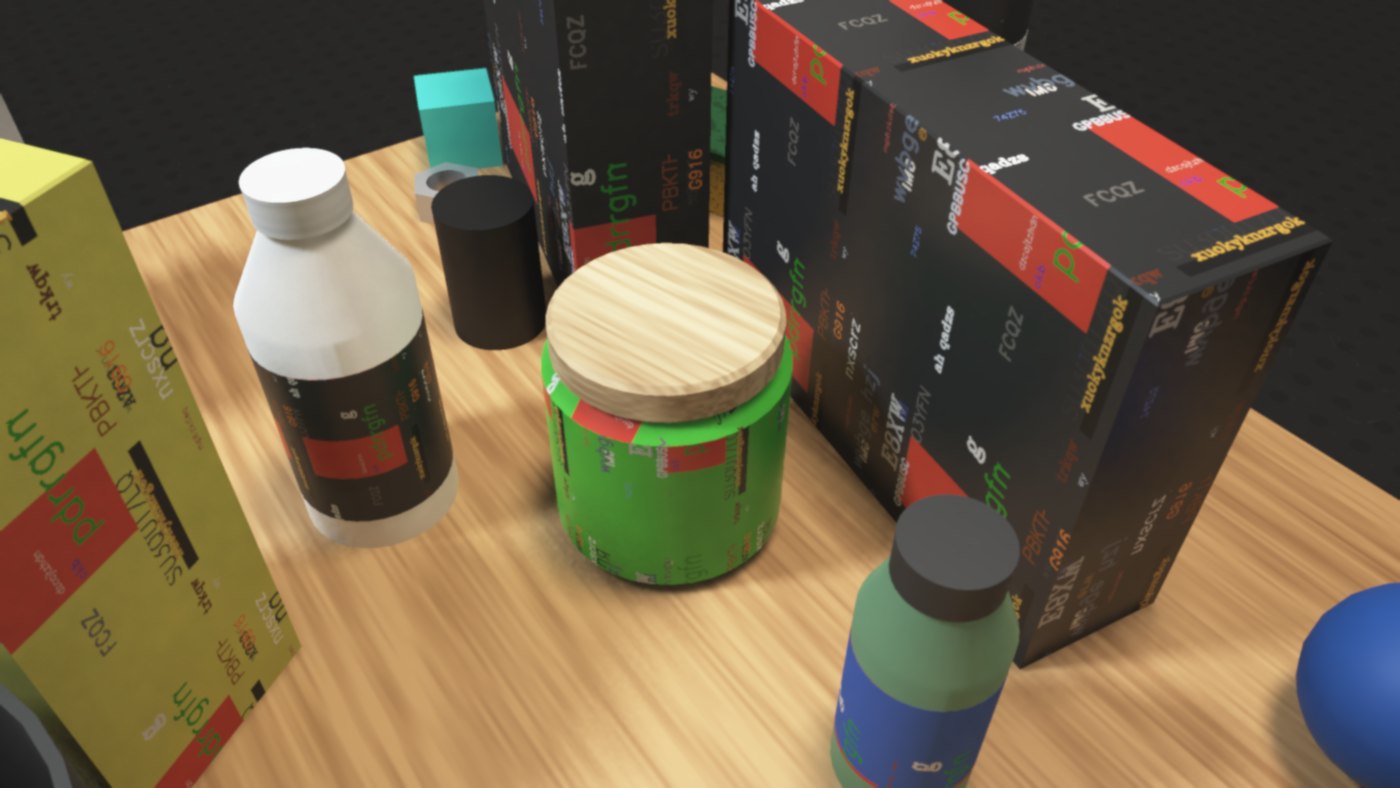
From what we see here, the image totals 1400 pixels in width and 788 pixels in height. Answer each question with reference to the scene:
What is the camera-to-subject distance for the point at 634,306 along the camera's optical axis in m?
0.343

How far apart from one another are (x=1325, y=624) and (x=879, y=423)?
5.97 inches

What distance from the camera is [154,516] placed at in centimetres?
27.8

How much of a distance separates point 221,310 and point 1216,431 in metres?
0.416

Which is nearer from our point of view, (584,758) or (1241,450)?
(584,758)

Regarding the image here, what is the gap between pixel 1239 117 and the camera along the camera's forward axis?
201.3 centimetres

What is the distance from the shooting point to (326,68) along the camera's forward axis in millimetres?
2136

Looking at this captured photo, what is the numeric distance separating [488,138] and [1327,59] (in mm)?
2218

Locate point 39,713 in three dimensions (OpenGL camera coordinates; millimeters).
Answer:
(-166, -81, -268)

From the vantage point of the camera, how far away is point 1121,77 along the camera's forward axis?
213.1cm

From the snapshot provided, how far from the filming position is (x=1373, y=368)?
1488 mm

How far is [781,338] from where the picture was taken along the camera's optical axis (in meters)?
0.334

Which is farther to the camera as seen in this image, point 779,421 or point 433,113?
point 433,113

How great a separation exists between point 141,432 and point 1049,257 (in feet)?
0.773

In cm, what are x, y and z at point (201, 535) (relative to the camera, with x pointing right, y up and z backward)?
(-13.9, -3.9, -29.7)

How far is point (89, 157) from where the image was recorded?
1879 mm
